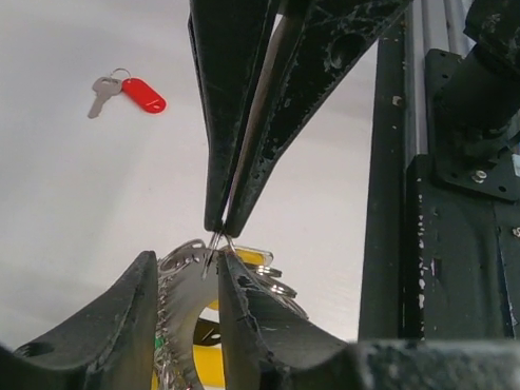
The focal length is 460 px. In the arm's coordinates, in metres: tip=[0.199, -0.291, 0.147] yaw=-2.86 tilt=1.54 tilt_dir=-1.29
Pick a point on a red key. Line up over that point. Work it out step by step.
Red key: pixel (148, 99)
Going straight down, the gripper lands at: (165, 387)
Gap right in the image ≈ -0.024 m
Gap up in the image ≈ 0.240 m
Image right, in the arm's axes = (cos(yaw), sin(yaw)) = (cos(-2.86), sin(-2.86)) = (-0.961, -0.278)
Image up, in the arm's axes = (-sin(yaw), cos(yaw)) = (0.278, -0.961)
Move = gap right × image right + gap up × image up = -0.024 × (-0.961, -0.278) + 0.240 × (0.278, -0.961) = (0.090, -0.224) m
New position = tip + move = (0.199, -0.291) + (0.090, -0.224) = (0.289, -0.515) m
Length of the move = √(0.090² + (-0.224)²) = 0.241 m
Lined up before the move (within 0.02 m)? 0.241 ≥ 0.02, so no
